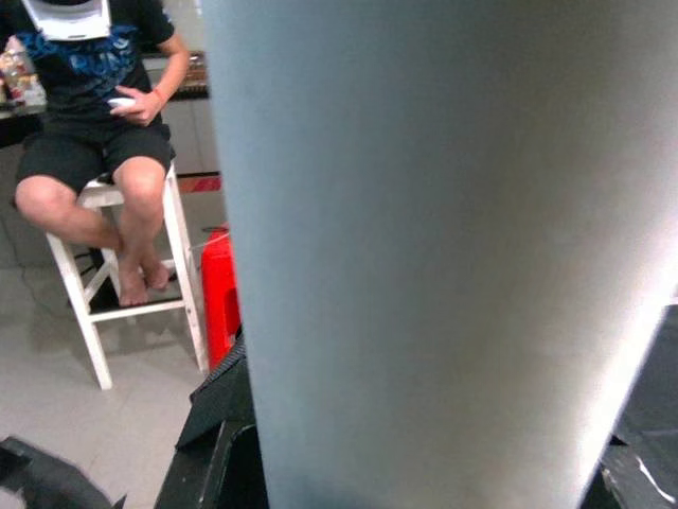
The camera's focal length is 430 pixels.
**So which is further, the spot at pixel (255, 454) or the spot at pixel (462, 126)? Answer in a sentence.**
The spot at pixel (255, 454) is farther.

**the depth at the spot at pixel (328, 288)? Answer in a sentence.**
Its depth is about 48 millimeters.

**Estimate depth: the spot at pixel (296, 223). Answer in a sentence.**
I'd estimate 46 millimeters.

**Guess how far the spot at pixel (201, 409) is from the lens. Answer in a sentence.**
That's 72 millimeters.

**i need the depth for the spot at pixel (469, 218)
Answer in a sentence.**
It's 42 millimeters away.

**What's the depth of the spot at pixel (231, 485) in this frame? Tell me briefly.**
Close to 61 millimeters.

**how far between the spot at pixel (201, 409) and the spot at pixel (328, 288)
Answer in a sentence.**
They're about 39 millimeters apart.

